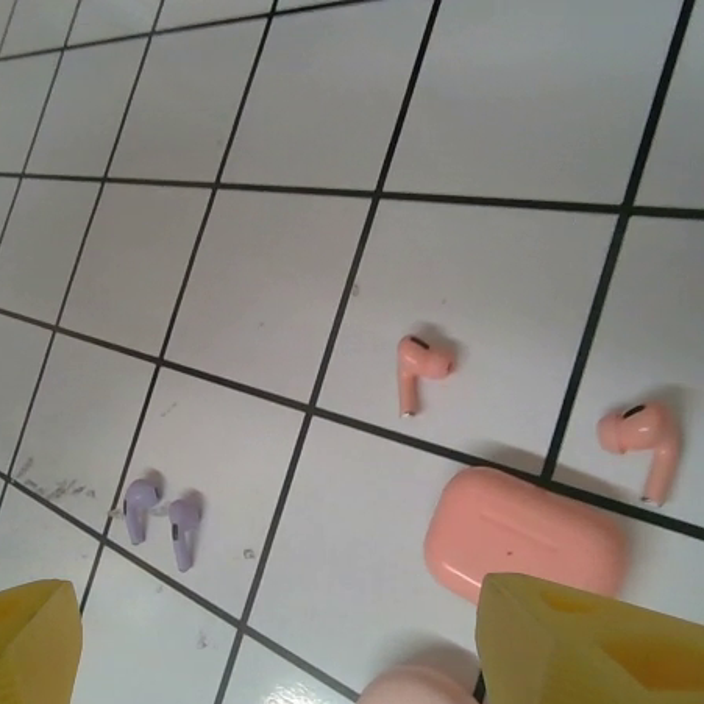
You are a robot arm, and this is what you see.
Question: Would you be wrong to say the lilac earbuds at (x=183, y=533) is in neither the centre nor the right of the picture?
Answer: no

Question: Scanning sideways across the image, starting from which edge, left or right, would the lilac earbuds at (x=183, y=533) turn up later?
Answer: right

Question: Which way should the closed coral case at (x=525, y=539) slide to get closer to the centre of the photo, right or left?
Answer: left

